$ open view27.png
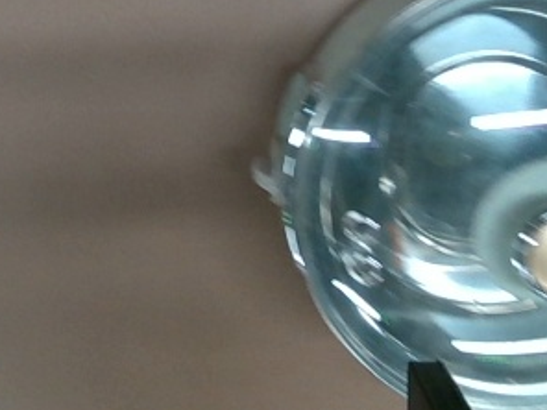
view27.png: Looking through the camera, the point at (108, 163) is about 505mm away.
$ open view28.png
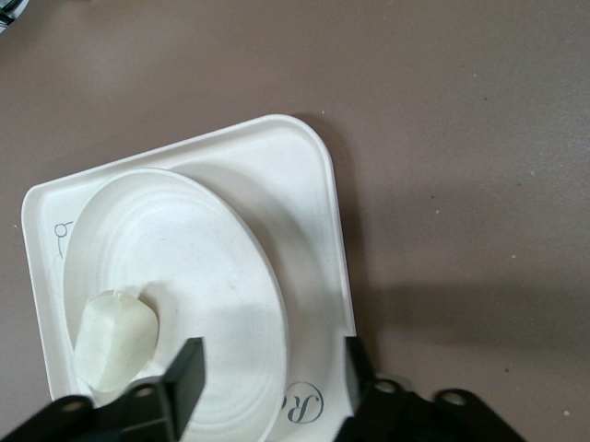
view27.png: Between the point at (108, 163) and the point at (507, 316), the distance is 282mm.
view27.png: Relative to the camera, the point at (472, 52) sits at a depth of 429mm.
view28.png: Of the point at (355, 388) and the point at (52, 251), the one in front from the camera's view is the point at (355, 388).
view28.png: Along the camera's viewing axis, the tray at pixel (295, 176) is 202mm out.
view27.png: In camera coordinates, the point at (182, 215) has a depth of 515mm.
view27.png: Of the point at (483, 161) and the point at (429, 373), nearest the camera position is the point at (429, 373).
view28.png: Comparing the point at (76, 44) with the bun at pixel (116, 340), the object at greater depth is the point at (76, 44).
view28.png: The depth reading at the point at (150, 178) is 231mm.
